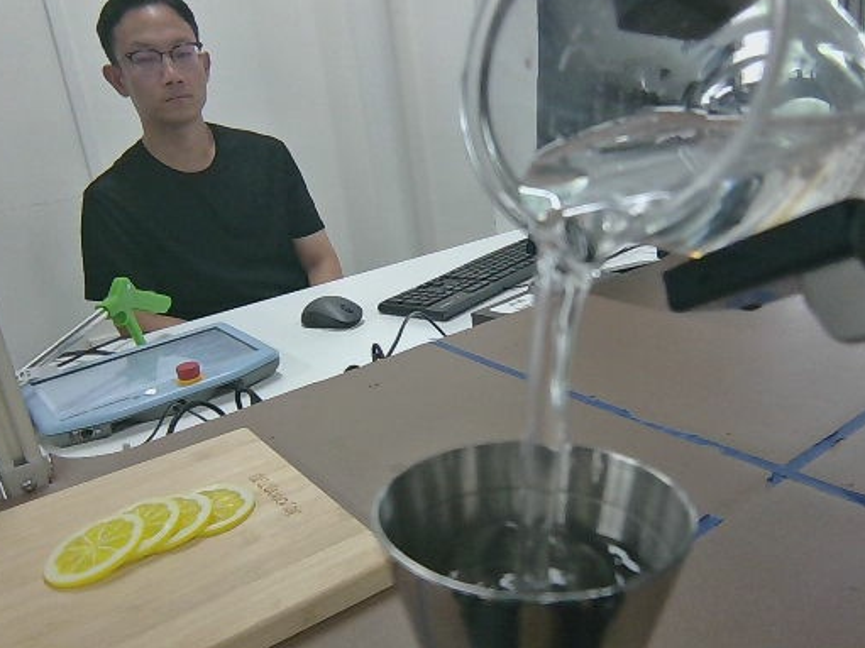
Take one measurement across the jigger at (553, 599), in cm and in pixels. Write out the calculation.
Actual size ≈ 3.6 cm
Edges: (403, 599), (664, 599)
Size in the image = 664 - 403 = 261 px
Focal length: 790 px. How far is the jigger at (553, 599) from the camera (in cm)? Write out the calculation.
Distance = focal length * actual size / size in the image = 790 * 3.6 / 261 = 10.9 cm
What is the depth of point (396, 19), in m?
2.466
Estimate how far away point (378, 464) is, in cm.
57.8
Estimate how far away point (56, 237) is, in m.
2.321
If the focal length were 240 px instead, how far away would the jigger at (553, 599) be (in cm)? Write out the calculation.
Distance = focal length * actual size / size in the image = 240 * 3.6 / 261 = 3.3 cm
